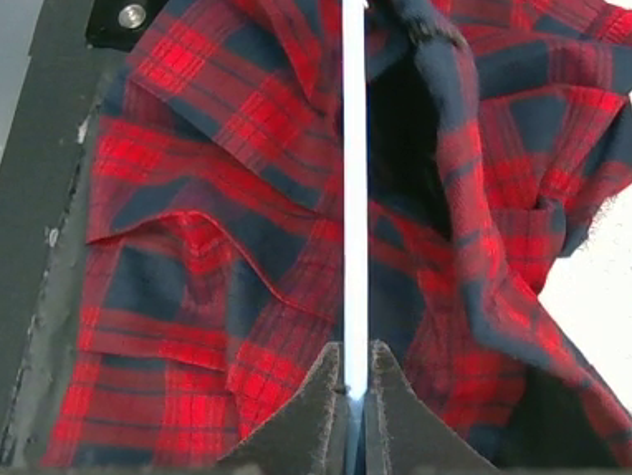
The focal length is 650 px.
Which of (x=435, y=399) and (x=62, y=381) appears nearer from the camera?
(x=435, y=399)

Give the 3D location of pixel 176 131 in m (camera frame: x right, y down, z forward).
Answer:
(-0.082, -0.062, 0.394)

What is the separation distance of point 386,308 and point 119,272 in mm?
160

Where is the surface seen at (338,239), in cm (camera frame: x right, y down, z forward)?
(1.3, 0.1, 35.7)

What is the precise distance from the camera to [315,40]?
13.99 inches

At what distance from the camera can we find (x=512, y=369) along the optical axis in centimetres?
30.4

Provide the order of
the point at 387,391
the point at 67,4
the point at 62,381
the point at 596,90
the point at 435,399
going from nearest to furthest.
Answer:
the point at 387,391 → the point at 435,399 → the point at 596,90 → the point at 62,381 → the point at 67,4

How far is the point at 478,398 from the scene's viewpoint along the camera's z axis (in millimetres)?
306

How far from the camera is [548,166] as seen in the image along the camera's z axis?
0.351 meters

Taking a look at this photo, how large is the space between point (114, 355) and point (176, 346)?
0.116 feet

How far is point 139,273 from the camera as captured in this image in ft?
1.252

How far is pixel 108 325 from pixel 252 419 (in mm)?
106

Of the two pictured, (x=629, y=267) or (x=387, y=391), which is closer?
(x=387, y=391)

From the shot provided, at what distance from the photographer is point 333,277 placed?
0.350 m

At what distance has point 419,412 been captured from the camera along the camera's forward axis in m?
0.098

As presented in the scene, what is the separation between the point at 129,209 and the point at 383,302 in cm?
15.5

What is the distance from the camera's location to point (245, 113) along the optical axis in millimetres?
359

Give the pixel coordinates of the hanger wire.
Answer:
(354, 363)

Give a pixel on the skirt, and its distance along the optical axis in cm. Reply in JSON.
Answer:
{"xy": [197, 204], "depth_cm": 35.8}
